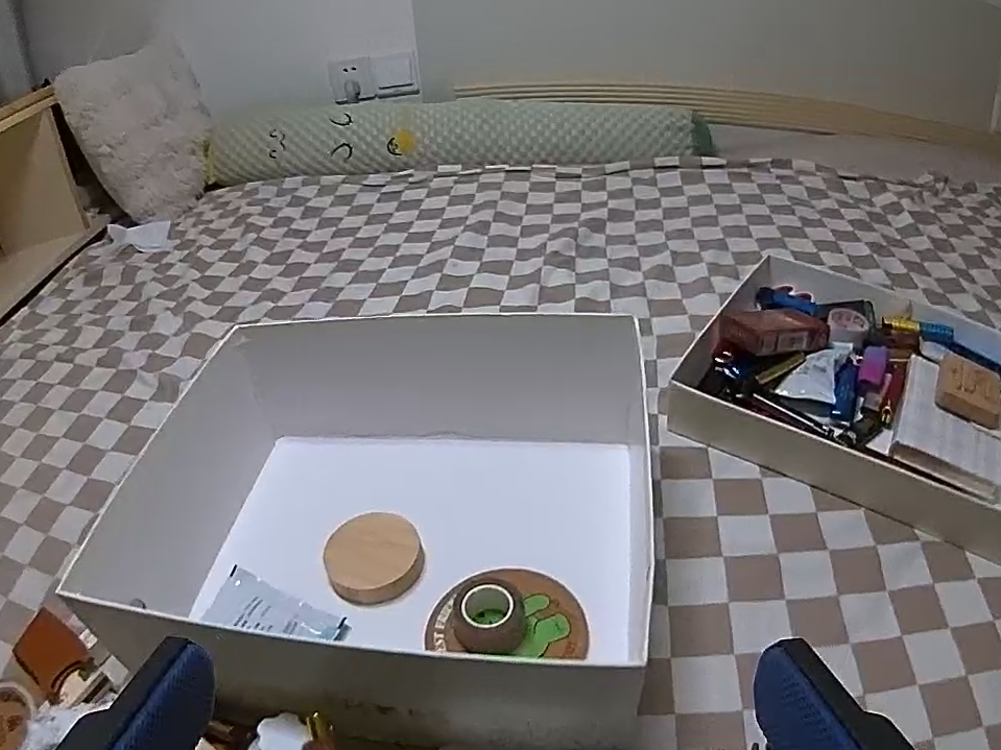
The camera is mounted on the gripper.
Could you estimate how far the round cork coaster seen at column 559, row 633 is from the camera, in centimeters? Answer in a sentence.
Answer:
In camera coordinates, the round cork coaster seen at column 559, row 633 has a depth of 36.8 cm.
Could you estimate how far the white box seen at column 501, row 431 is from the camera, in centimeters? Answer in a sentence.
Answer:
In camera coordinates, the white box seen at column 501, row 431 has a depth of 50.1 cm.
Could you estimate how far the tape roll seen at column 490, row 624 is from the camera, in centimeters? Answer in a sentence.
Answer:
In camera coordinates, the tape roll seen at column 490, row 624 has a depth of 36.8 cm.
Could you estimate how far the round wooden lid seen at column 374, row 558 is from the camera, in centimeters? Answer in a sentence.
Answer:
In camera coordinates, the round wooden lid seen at column 374, row 558 has a depth of 41.6 cm.
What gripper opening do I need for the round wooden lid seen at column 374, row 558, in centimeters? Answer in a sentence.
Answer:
Width-wise, the round wooden lid seen at column 374, row 558 comes in at 6.6 cm.
